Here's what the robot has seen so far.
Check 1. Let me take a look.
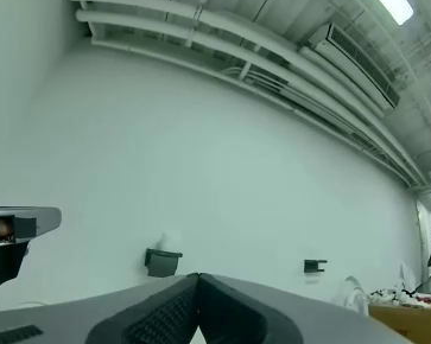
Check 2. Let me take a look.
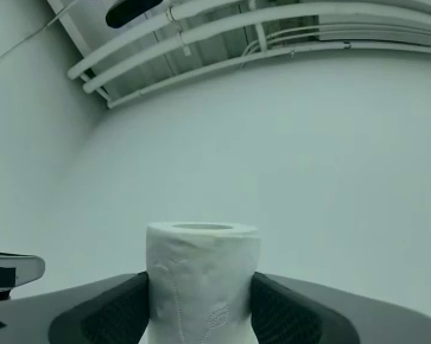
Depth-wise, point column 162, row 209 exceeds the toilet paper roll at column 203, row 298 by 1.7 feet.
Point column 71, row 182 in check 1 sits 2.7 feet from the camera.
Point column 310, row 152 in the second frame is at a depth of 1.9 feet.
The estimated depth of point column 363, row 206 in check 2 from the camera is 1.3 feet.
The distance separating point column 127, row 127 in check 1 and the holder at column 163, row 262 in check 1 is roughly 2.8 feet.
